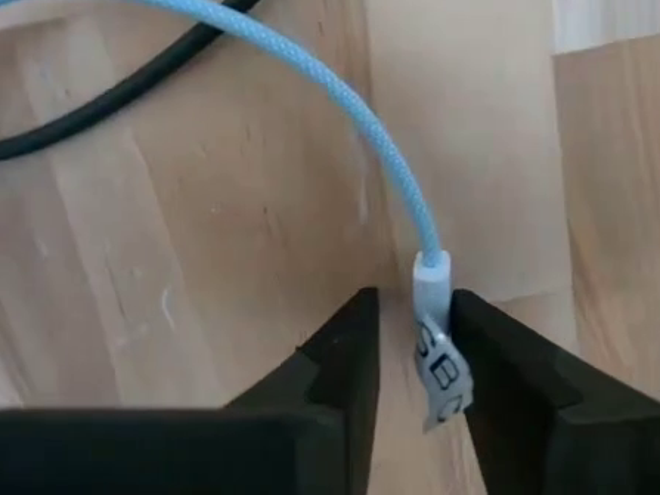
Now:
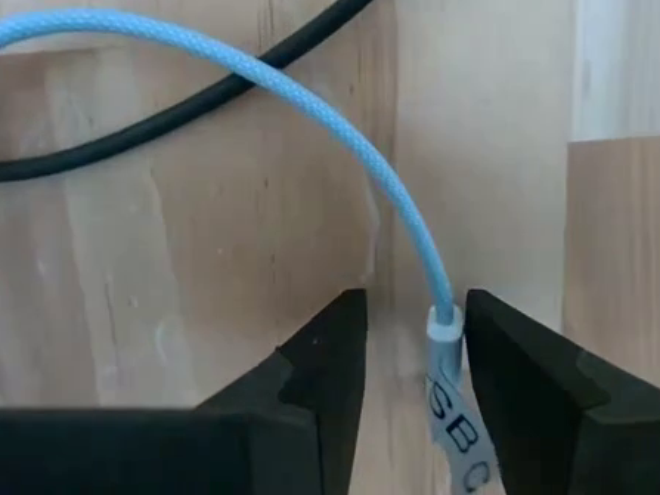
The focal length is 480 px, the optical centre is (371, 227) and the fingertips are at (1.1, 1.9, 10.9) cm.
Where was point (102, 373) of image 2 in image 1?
[115, 345]
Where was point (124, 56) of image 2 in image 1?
[91, 24]
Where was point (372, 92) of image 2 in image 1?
[341, 26]
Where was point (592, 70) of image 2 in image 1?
out of view
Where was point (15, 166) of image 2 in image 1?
[1, 145]
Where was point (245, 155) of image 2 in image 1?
[225, 109]
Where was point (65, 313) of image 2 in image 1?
[71, 289]
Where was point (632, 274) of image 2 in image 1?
[639, 189]
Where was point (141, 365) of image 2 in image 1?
[151, 335]
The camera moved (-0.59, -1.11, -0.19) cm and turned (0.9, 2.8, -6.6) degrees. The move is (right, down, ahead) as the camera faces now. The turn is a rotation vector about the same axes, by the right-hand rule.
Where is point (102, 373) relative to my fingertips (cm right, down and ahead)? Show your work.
In image 1: (115, 345)
Lens distortion: small
Corrected for the turn = (115, 345) rotated by (-0.9, -2.8, 6.6) degrees = (70, 324)
Shift in y = 324 - 373 = -49 px
Pixels from centre = 324 - 227 = 97 px
Depth = (focal length * move down - pixels from centre * move ahead) / shift = (480 * (-1.11) - 97 * (-0.19)) / (-49) = (-532.8 - (-18.43)) / (-49) = -514.37 / (-49) = 10.5 cm
Right of the camera = (x - centre x) * depth / focal length = (102 - 371) * 10.5 / 480 = -5.9 cm
Down from the camera = (y - centre y) * depth / focal length = (373 - 227) * 10.5 / 480 = 3.2 cm
From the fingertips = (right, down, depth) - fingertips = (-5.9, 3.2, 10.5) - (1.1, 1.9, 10.9) = (-7.0, 1.3, -0.4) cm
Between the fingers? no
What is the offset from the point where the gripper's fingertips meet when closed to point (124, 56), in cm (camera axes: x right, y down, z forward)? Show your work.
In image 1: (91, 24)
Lens distortion: small
Corrected for the turn = (91, 24) rotated by (-0.9, -2.8, 6.6) degrees = (87, -6)
Shift in y = -6 - 56 = -62 px
Pixels from centre = -6 - 227 = -233 px
Depth = (focal length * move down - pixels from centre * move ahead) / shift = (480 * (-1.11) - (-233) * (-0.19)) / (-62) = (-532.8 - 44.27) / (-62) = -577.07 / (-62) = 9.3 cm
Right of the camera = (x - centre x) * depth / focal length = (124 - 371) * 9.3 / 480 = -4.8 cm
Down from the camera = (y - centre y) * depth / focal length = (56 - 227) * 9.3 / 480 = -3.3 cm
From the fingertips = (right, down, depth) - fingertips = (-4.8, -3.3, 9.3) - (1.1, 1.9, 10.9) = (-5.9, -5.2, -1.6) cm
Between the fingers? no
